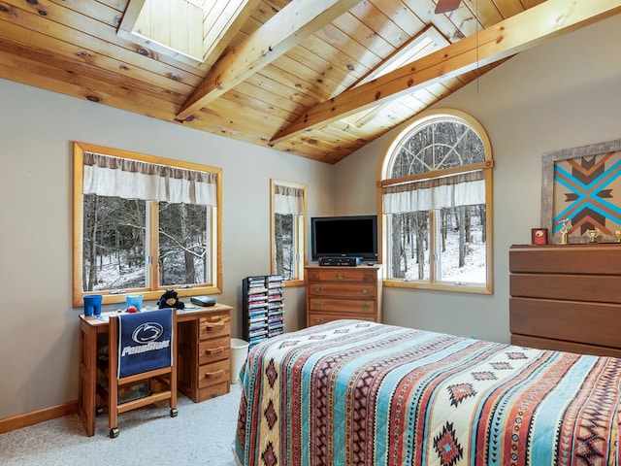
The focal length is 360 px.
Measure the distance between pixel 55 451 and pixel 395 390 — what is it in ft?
7.35

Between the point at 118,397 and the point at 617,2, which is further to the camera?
the point at 118,397

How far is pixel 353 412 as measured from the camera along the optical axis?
145 cm

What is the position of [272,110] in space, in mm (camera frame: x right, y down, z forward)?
(-396, -1268, 3697)

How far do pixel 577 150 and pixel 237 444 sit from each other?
11.5 ft

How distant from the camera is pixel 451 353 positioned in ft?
5.78

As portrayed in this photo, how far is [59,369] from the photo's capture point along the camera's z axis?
2736mm

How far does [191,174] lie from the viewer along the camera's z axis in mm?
3564

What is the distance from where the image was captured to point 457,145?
4.00 m

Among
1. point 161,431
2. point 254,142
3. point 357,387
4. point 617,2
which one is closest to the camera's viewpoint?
point 357,387

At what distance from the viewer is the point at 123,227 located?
321 centimetres

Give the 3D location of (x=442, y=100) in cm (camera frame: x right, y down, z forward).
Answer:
(150, -150, 405)

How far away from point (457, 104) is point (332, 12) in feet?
8.18

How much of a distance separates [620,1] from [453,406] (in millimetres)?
2381

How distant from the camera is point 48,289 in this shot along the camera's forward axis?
270 centimetres

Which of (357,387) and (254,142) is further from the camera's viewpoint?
(254,142)

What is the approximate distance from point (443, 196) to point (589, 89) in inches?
60.2

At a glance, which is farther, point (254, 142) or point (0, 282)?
point (254, 142)

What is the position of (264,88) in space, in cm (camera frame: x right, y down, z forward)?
(-44, -136, 338)

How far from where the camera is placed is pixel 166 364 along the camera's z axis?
2709mm

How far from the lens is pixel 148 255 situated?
3324 millimetres

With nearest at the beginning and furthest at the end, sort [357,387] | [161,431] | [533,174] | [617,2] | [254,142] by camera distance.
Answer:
[357,387]
[617,2]
[161,431]
[533,174]
[254,142]

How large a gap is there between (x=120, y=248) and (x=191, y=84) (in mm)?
1568
